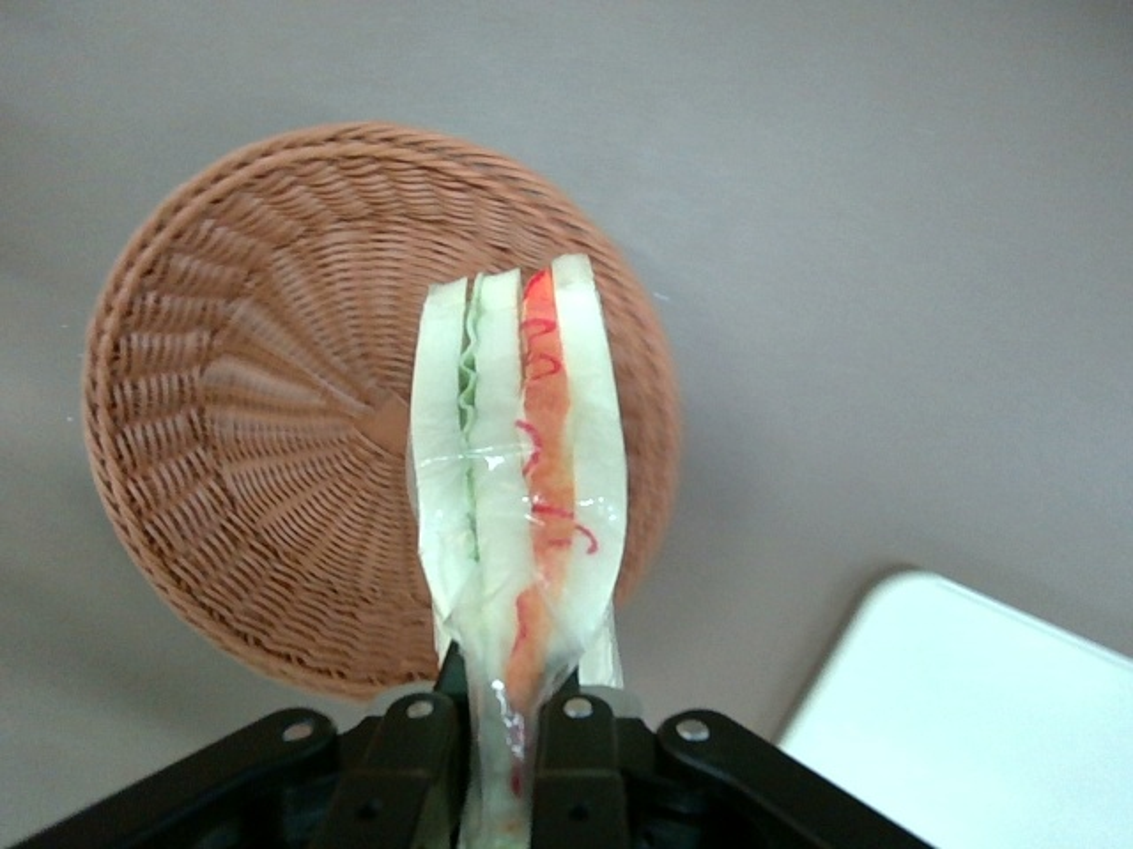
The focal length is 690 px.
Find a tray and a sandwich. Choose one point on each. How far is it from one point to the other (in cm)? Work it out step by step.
Tray: pixel (983, 726), depth ≈ 42.7 cm
Sandwich: pixel (519, 480), depth ≈ 15.2 cm
Difference in the image plane ≈ 32.0 cm
Depth difference = 42.7 - 15.2 = 27.5 cm
Distance = √(difference in the image plane² + depth difference²) = √(32.0² + 27.5²) = 42.2 cm
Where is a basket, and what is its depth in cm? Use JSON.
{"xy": [268, 443], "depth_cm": 37.7}
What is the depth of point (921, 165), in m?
0.356
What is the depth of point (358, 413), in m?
0.375
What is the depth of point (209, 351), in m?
0.368
